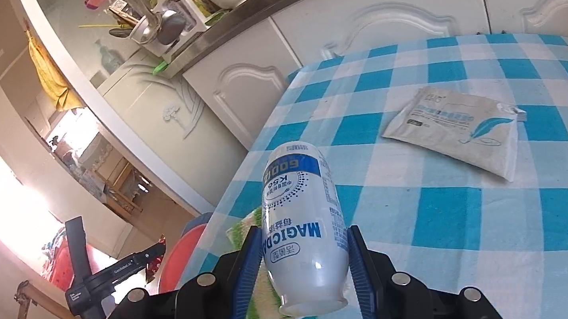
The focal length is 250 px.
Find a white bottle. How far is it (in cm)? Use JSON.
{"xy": [302, 219], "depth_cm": 10.3}
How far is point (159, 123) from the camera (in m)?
0.705
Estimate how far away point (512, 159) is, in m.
0.163
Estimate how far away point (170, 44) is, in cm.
53.5
